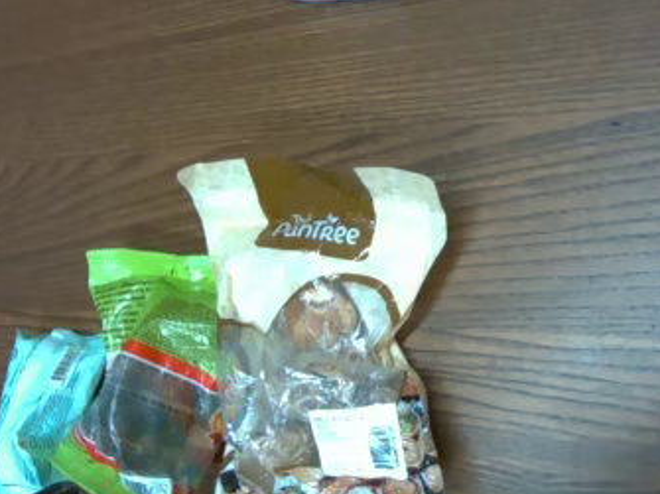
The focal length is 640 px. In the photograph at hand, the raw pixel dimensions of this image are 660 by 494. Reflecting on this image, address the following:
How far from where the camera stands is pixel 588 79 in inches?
13.58

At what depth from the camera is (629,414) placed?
0.30 metres

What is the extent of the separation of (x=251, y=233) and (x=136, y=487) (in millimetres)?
161

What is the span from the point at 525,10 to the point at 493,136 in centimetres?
7.7

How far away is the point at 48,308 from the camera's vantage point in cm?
51.3

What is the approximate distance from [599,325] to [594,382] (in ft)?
0.10

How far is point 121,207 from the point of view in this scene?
19.49 inches

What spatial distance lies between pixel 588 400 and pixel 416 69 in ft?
0.72

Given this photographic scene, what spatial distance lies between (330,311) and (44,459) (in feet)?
0.75

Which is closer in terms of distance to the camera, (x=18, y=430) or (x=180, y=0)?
(x=18, y=430)

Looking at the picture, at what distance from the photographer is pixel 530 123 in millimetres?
357

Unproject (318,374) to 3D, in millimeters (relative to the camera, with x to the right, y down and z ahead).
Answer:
(-5, 67, 335)

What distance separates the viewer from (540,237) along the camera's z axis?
1.120 feet

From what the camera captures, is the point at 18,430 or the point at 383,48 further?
the point at 18,430

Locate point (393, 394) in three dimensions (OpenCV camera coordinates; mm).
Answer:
(34, 77, 327)

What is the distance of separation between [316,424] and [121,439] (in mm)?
122

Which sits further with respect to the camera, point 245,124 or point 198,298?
point 245,124

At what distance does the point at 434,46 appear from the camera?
0.40 metres

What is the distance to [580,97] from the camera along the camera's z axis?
34.6 cm

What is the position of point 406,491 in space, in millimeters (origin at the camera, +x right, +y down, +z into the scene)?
(40, 126, 321)

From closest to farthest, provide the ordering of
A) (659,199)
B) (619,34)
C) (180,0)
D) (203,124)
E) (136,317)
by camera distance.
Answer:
(659,199) → (619,34) → (136,317) → (203,124) → (180,0)

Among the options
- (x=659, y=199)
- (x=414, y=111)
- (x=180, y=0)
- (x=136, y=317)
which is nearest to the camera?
(x=659, y=199)

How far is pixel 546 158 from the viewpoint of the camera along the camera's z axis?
34.8 centimetres
